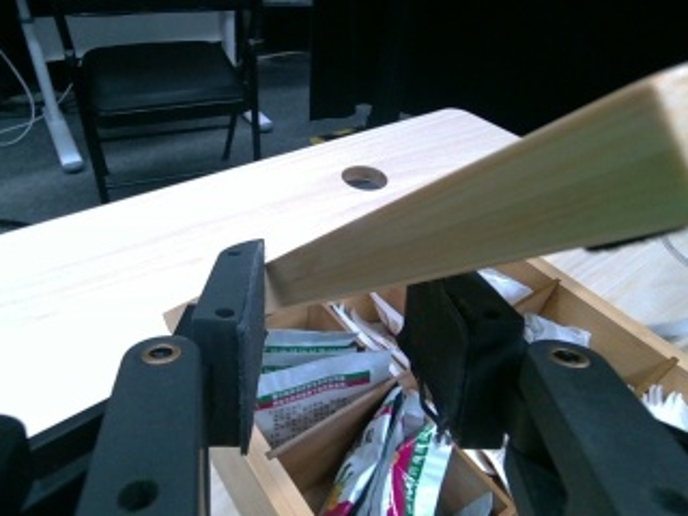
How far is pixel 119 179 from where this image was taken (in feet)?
5.032

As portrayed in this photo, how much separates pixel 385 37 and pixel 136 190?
94.2cm

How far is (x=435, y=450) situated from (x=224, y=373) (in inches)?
6.10

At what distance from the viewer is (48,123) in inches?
64.44

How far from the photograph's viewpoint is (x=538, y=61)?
1153 mm

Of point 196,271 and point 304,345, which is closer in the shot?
point 304,345

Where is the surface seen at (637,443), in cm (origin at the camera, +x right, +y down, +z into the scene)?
(3.3, 2.1, 5.6)

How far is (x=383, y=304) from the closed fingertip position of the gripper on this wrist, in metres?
0.175

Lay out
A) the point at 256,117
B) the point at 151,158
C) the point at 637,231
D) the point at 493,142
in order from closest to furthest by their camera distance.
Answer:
the point at 637,231
the point at 493,142
the point at 256,117
the point at 151,158

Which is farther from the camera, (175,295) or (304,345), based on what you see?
(175,295)

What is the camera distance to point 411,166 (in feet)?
1.776

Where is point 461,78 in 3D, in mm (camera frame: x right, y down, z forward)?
(334, -519, 1383)

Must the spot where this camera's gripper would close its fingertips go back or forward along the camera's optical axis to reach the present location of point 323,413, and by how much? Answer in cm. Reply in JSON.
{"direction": "forward", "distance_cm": 10.9}

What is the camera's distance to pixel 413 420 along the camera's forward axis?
0.698 ft

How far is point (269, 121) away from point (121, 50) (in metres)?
0.711

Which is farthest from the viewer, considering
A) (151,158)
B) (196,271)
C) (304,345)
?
(151,158)

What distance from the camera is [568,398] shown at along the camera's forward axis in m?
0.063

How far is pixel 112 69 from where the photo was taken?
116.9 cm

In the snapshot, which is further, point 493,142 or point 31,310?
point 493,142

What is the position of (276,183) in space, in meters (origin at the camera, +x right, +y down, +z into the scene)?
(-0.072, -0.077, 0.484)

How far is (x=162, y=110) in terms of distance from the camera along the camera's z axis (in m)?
1.105

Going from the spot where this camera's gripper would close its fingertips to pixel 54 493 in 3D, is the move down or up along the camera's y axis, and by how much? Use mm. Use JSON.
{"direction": "down", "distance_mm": 22}

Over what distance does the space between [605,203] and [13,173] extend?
6.126 feet

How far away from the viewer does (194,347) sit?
2.72 inches

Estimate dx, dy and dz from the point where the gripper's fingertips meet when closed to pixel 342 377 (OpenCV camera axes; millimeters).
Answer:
(1, 49, 106)

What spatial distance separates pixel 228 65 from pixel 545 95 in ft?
2.701

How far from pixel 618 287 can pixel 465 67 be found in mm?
1095
